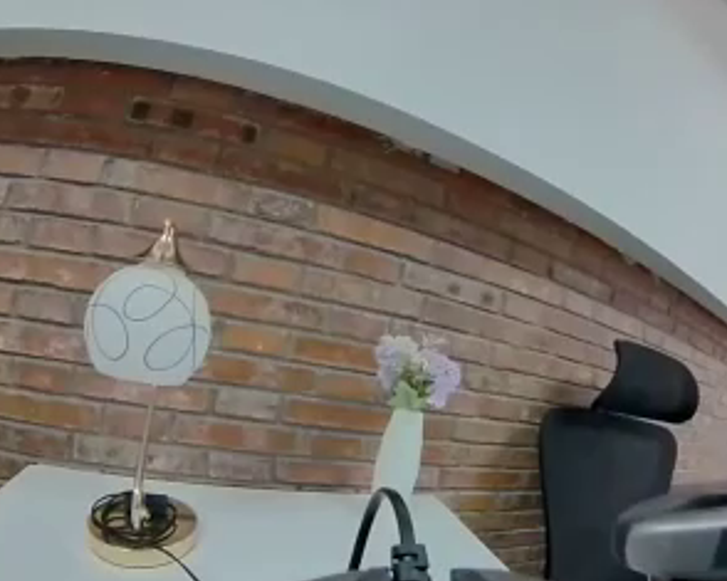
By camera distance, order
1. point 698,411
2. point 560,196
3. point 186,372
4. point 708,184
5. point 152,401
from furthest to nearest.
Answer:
point 698,411 → point 708,184 → point 560,196 → point 152,401 → point 186,372

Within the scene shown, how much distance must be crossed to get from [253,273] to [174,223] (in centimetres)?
16.0

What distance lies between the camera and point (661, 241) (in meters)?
0.781

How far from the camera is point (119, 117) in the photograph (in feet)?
2.016

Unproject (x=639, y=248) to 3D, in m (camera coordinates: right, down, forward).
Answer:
(0.673, -0.137, 0.798)

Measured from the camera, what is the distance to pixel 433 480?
73.8 centimetres

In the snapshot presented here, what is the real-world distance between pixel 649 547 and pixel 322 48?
0.694 meters

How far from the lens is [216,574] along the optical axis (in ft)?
1.217

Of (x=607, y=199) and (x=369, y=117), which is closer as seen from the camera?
(x=369, y=117)

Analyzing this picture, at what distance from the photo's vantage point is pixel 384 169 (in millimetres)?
738

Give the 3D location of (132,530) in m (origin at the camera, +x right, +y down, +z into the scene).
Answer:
(-0.306, 0.282, 0.379)

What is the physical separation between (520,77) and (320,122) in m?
0.385

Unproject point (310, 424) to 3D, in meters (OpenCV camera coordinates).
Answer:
(-0.105, 0.247, 0.674)

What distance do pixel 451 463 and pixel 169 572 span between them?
600 millimetres

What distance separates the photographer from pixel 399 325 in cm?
73.2

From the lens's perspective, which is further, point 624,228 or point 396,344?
point 624,228

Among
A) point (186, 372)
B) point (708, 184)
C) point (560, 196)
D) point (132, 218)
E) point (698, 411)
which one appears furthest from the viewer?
point (698, 411)

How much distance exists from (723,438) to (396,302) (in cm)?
173.3

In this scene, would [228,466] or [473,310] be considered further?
[473,310]

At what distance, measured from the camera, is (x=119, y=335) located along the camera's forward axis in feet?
1.082

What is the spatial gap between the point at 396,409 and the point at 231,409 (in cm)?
29.8

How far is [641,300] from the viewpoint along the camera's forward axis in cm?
94.3

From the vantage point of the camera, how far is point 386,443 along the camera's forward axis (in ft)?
1.922
